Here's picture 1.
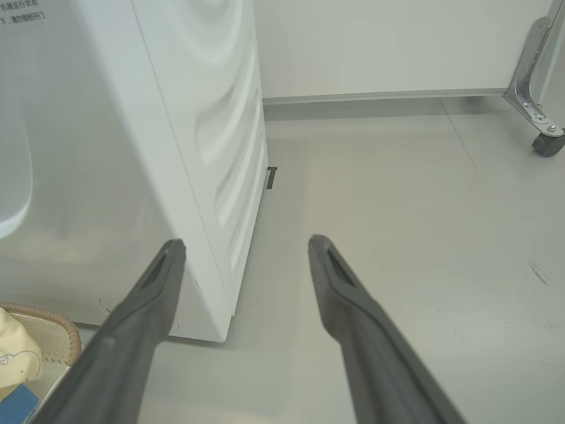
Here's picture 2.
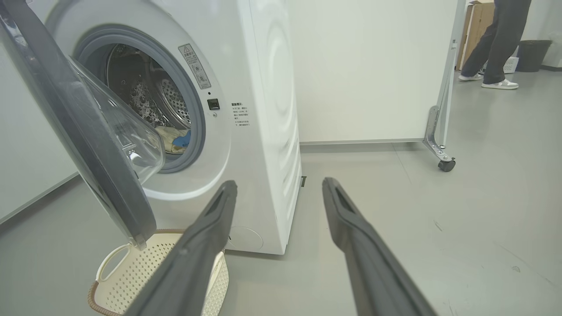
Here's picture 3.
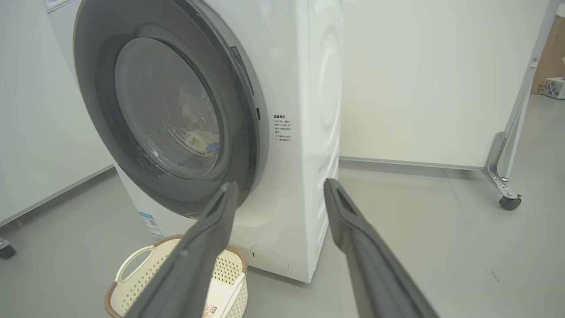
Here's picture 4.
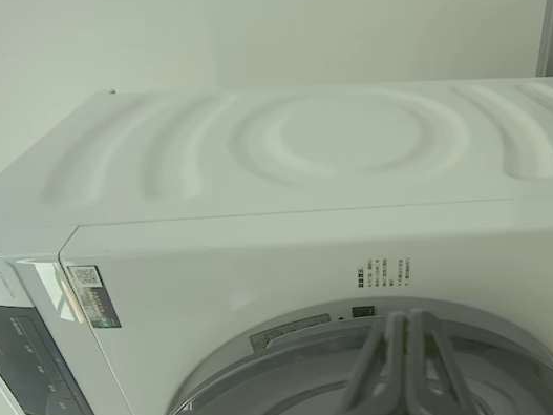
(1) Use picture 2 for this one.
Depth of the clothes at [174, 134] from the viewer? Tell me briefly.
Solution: Depth: 0.612 metres.
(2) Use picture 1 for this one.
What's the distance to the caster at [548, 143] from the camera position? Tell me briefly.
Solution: I'd say 0.695 metres.
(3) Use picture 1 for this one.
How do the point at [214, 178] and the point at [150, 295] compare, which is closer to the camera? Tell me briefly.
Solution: The point at [150, 295] is nearer the lens.
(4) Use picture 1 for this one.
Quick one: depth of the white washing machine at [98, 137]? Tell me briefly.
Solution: Approximately 0.202 metres.
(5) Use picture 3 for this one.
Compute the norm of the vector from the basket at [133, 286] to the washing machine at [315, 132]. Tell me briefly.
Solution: Somewhere around 0.556 metres.
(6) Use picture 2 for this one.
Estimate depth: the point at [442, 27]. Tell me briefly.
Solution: Its depth is about 0.804 metres.
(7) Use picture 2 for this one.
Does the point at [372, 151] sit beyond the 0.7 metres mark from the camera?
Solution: Yep.
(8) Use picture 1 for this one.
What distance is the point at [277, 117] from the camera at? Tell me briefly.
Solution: Around 0.903 metres.
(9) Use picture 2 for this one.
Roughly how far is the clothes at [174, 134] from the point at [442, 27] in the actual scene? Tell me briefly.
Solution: About 1.038 metres, straight-line.
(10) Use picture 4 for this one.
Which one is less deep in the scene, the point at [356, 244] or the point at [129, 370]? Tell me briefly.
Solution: Going with the point at [356, 244].
